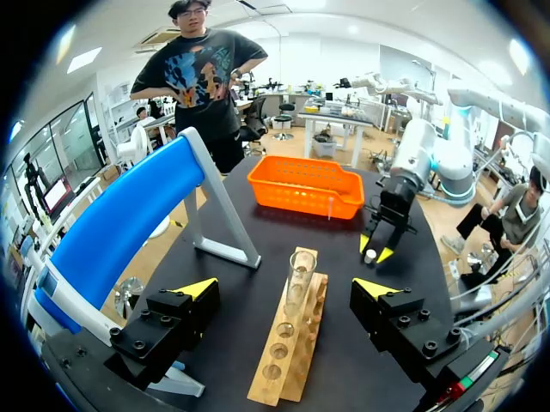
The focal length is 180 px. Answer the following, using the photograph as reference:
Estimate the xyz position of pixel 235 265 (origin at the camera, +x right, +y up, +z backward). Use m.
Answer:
(-0.101, -0.107, -0.363)

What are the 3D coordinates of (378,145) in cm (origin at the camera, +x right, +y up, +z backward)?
(182.3, 133.2, -298.5)

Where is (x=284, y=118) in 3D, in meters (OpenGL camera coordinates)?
(0.009, 1.650, -2.831)

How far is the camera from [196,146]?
0.692 feet

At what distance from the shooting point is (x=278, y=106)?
340.8 centimetres

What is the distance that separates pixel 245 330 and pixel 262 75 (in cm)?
558.8

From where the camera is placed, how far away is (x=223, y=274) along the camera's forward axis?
34.8 centimetres

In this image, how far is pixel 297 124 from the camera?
11.946ft

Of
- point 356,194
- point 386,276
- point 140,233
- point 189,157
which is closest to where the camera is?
point 140,233

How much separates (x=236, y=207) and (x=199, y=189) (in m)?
1.671

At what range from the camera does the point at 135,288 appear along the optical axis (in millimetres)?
976

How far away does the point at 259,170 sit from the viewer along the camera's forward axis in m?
0.508

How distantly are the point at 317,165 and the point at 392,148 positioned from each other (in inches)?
131.52

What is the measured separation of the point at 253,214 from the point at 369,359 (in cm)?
42.7

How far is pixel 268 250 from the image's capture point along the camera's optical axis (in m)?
0.394

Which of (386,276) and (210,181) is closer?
(210,181)

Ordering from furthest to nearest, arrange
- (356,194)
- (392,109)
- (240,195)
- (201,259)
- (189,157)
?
(392,109), (240,195), (356,194), (201,259), (189,157)

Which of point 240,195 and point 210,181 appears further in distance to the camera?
point 240,195

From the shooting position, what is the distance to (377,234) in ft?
1.378

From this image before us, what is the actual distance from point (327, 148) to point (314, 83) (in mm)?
1953

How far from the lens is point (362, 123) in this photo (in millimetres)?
1370

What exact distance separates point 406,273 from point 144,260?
173.1cm

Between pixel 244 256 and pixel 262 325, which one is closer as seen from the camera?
pixel 262 325
